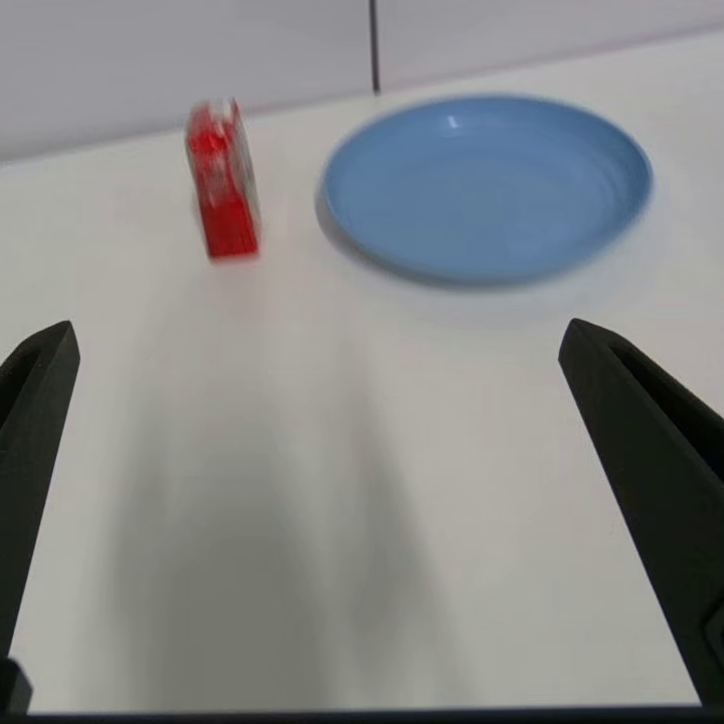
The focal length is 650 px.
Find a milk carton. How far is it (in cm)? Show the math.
Location: (224, 181)
Endpoints: (207, 102), (238, 258)
Span in pixels = √((238 − 207)² + (258 − 102)²) = 159 px
Physical span ≈ 9.5 cm
Distance = focal length × physical span ÷ span in pixels = 650 × 9.5 ÷ 159 = 38.8 cm
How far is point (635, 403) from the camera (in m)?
0.100
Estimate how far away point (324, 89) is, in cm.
56.9
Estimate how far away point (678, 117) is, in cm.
45.7
